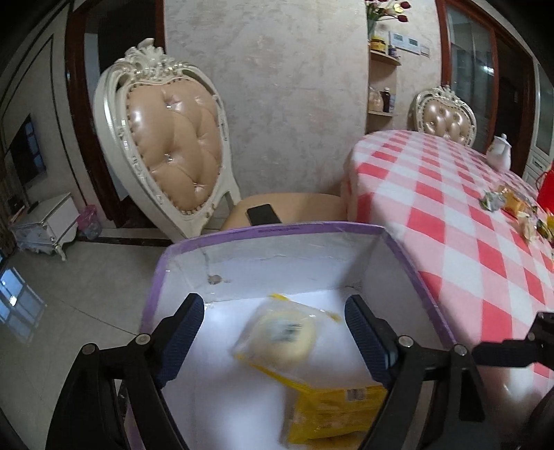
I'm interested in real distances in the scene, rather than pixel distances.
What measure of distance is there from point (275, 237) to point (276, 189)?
1.022 m

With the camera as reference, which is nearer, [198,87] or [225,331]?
[225,331]

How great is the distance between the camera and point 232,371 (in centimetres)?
20.4

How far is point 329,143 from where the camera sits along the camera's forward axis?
3.278 feet

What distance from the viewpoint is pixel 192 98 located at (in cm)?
46.6

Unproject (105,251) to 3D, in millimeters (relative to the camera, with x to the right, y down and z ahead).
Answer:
(-1352, 111, 1338)

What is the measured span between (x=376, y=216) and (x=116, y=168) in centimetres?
41.7

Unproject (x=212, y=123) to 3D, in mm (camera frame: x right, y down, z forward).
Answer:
(-179, -336, 549)

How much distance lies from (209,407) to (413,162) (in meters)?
0.557

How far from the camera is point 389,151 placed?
431 mm

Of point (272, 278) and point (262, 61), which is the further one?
point (262, 61)

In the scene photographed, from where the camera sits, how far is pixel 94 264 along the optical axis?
48.40 inches

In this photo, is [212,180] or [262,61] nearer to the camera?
[212,180]

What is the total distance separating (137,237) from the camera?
143.6 cm

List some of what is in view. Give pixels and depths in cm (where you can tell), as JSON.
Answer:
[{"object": "tufted chair", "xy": [170, 145], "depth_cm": 40.1}, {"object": "yellow packet", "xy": [332, 412], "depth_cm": 14.4}, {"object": "black phone", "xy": [263, 214], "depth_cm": 63.8}, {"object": "white teapot", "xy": [498, 155]}, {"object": "red-and-white checked table", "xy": [450, 221], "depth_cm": 21.9}]

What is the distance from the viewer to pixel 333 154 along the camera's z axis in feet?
3.394

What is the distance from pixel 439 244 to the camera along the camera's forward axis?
187 mm

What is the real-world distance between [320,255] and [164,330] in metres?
0.198
